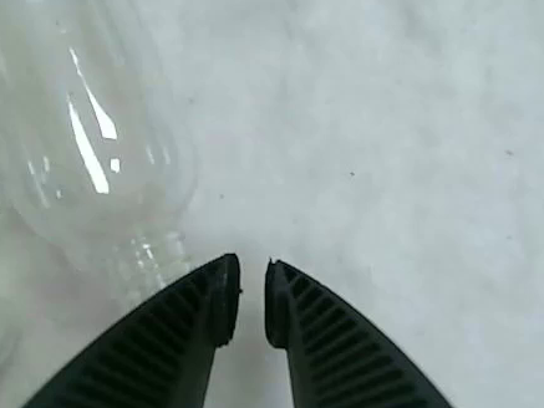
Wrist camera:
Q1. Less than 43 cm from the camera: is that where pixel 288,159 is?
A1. Yes

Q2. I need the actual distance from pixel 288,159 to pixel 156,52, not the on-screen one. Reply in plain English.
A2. Somewhere around 5.5 cm.

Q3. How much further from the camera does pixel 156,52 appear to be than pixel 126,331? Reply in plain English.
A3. Pixel 156,52 sits 7.6 cm further back.

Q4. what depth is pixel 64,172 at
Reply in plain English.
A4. Pixel 64,172 sits about 16.7 cm away.

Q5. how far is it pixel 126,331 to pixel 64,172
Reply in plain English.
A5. About 7.8 cm.

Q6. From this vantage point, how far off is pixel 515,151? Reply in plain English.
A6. Pixel 515,151 sits about 17.2 cm away.

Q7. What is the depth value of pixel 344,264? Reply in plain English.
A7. Maybe 17.1 cm.

